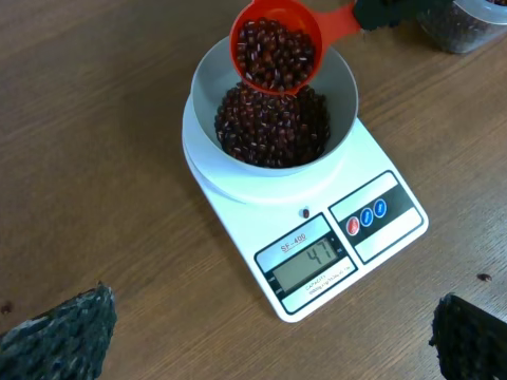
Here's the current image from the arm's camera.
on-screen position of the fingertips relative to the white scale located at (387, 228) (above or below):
below
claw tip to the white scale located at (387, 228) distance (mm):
215
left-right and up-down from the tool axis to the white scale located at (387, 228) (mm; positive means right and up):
[+91, -84]
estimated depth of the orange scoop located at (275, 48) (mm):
219
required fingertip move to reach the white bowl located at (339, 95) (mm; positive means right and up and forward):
[+47, +21, +203]
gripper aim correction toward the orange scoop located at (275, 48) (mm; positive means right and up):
[-3, +58]
